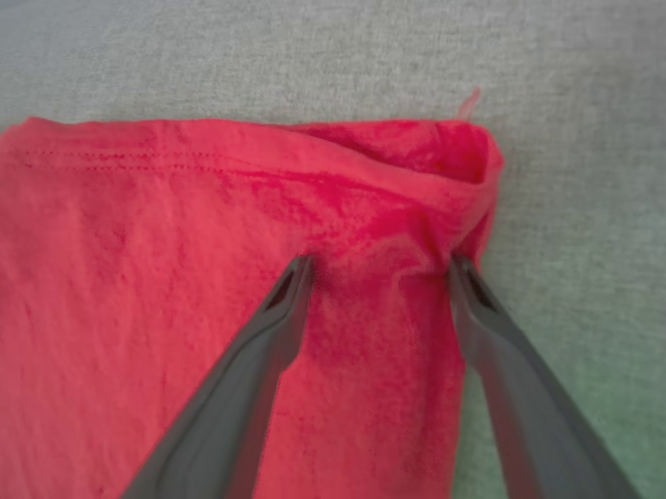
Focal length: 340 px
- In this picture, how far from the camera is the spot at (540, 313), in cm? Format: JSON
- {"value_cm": 8.1}
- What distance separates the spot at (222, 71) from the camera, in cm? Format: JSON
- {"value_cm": 12.5}
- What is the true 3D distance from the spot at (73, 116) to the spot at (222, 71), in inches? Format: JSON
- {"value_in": 3.2}
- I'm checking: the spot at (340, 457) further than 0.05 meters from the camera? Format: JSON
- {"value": true}
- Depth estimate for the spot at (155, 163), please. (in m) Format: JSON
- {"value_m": 0.131}
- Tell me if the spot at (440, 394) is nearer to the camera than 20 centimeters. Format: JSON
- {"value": true}
